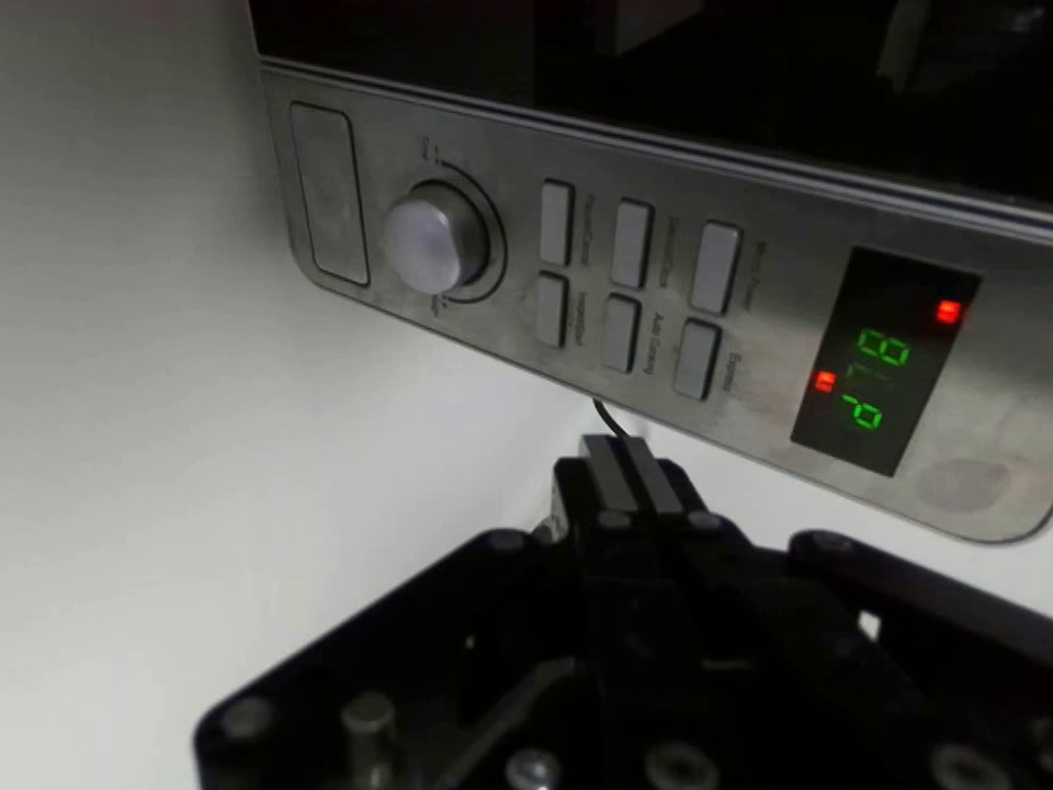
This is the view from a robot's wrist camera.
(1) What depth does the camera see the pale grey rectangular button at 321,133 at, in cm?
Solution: I'd say 24.5 cm.
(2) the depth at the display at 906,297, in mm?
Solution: It's 166 mm away.
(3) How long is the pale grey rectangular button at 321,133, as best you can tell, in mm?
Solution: Around 57 mm, longest side.
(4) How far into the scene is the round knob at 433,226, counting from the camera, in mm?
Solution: Close to 223 mm.
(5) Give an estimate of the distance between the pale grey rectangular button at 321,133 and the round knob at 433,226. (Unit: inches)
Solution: Around 2.1 in, point to point.
